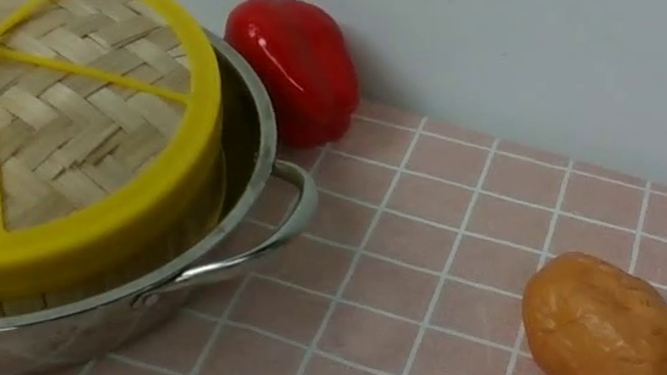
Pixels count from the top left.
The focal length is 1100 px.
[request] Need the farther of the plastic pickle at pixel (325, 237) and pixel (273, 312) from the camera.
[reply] Plastic pickle not found.
[request] Where in the image do you see a pot, and how far from the camera (in cm)?
[reply] (38, 336), 47.3 cm
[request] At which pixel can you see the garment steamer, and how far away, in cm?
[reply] Garment steamer not visible.
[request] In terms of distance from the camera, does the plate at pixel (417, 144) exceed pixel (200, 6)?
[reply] Not found.
